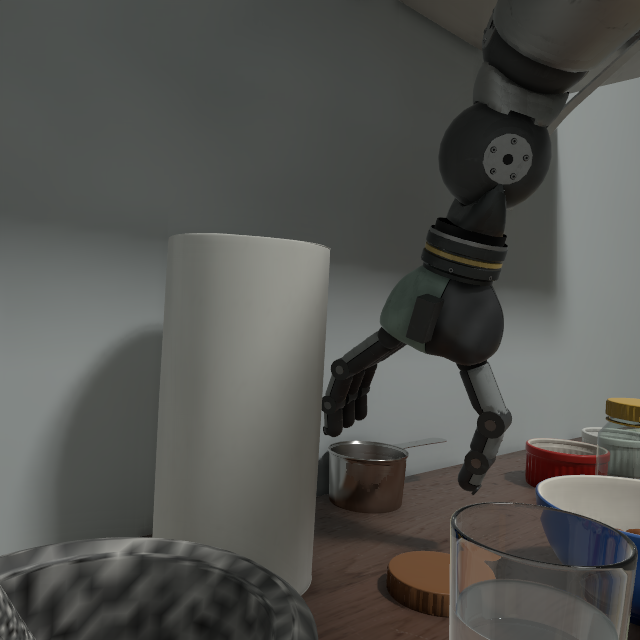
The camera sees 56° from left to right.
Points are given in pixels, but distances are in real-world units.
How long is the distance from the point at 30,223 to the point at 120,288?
0.078 meters

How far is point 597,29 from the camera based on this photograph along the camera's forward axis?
33.1 cm

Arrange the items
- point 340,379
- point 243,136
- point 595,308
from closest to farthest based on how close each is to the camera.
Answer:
1. point 340,379
2. point 243,136
3. point 595,308

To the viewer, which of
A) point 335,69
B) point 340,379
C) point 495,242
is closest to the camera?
point 495,242

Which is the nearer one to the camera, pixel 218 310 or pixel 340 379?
pixel 218 310

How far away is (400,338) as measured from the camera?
449mm

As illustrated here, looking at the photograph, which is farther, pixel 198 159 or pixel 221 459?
pixel 198 159

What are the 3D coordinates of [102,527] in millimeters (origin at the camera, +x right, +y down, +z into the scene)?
(-166, 158, 456)

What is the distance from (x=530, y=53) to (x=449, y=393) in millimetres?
466

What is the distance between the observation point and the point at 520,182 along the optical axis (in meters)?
0.397

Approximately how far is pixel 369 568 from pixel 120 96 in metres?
0.397

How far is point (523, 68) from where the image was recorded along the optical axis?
0.381 meters

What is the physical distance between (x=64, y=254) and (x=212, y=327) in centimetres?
14.5

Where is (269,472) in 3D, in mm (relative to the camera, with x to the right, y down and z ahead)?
(-31, 93, 366)

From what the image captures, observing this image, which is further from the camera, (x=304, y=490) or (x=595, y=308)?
(x=595, y=308)

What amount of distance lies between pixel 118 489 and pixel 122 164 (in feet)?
0.819

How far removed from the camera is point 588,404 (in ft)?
3.385

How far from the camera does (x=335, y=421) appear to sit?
49.7cm

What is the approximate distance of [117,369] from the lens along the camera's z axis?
458 millimetres

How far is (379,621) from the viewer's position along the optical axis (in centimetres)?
36.4

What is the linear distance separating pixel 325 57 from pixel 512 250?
400 millimetres

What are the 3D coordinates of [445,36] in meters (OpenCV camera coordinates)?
(0.149, -0.338, 0.711)

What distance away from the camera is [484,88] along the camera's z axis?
397mm
